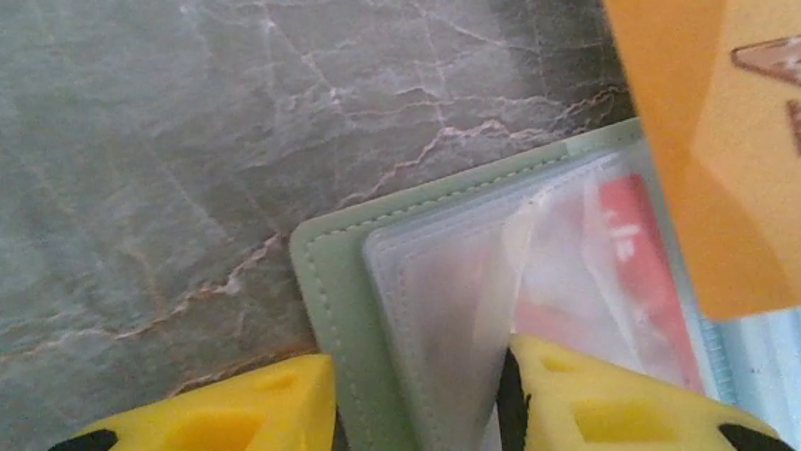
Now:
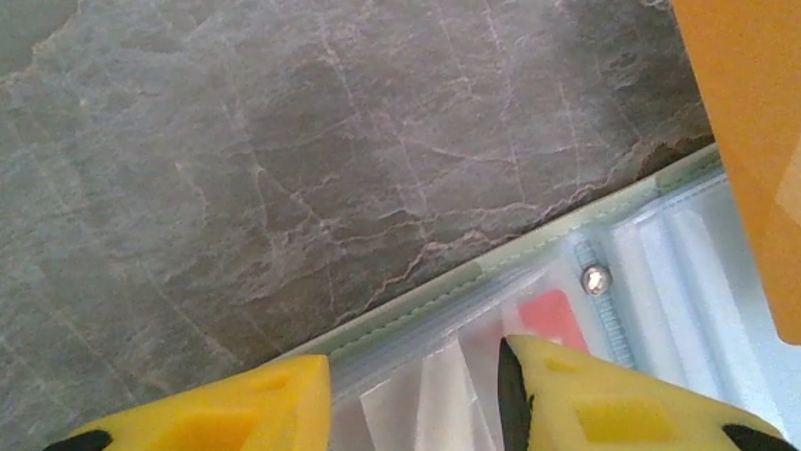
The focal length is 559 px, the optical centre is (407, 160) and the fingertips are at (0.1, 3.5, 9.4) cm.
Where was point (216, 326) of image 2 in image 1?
[206, 194]
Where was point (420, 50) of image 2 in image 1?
out of view
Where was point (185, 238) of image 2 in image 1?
[181, 90]
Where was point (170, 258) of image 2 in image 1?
[162, 110]
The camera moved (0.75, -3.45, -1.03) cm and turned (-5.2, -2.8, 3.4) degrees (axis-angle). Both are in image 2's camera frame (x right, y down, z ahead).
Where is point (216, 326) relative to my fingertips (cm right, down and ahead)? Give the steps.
Same point in image 1: (206, 194)
Lens distortion: small
Without the rotation = (206, 194) rotated by (5.2, 2.8, -3.4) degrees = (238, 154)
Disparity in y = 154 - 326 = -172 px
Pixels from centre = 154 - 160 = -6 px
Depth = (focal length · move down - pixels from centre · move ahead) / disparity = (559 · (-3.45) - (-6) · (-1.03)) / (-172) = (-1928.55 - 6.18) / (-172) = -1934.73 / (-172) = 11.2 cm
Right of the camera = (x - centre x) · depth / focal length = (216 - 407) · 11.2 / 559 = -3.8 cm
Down from the camera = (y - centre y) · depth / focal length = (326 - 160) · 11.2 / 559 = 3.3 cm
Offset = (right, down, depth) - fingertips = (-3.8, 3.3, 11.2) - (0.1, 3.5, 9.4) = (-3.9, -0.2, 1.8) cm
Is that point where the fingertips would close? no
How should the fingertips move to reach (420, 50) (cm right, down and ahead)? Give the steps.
Same point in image 1: out of view, so can't triangulate
Depth by eye ≈ 11.5 cm
Right of the camera = (x - centre x) · depth / focal length = (420 - 407) · 11.5 / 559 = 0.3 cm
Down from the camera = (y - centre y) · depth / focal length = (50 - 160) · 11.5 / 559 = -2.3 cm
Offset = (right, down, depth) - fingertips = (0.3, -2.3, 11.5) - (0.1, 3.5, 9.4) = (0.2, -5.8, 2.1) cm
Is that point where the fingertips would close? no
